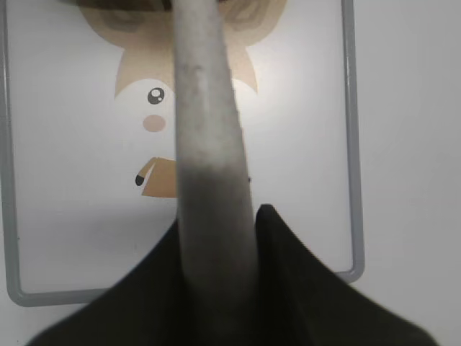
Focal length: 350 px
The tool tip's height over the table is 0.113 meters.
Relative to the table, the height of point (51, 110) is 0.000 meters.
